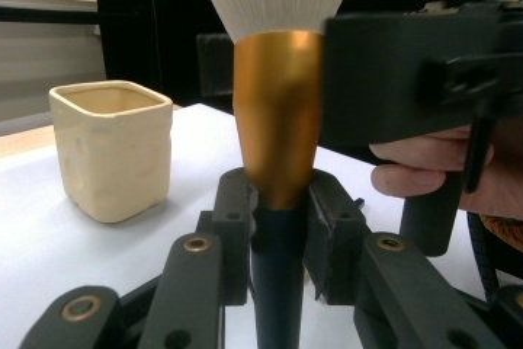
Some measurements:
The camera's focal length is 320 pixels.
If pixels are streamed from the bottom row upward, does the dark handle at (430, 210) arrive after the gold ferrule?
no
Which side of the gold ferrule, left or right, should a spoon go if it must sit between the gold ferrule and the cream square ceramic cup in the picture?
left
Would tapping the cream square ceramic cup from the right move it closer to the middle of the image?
no
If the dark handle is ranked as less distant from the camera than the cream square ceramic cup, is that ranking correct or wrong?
correct
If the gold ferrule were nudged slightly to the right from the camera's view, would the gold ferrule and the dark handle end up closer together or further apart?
closer together
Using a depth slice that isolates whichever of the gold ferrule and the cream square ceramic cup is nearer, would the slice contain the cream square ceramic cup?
no
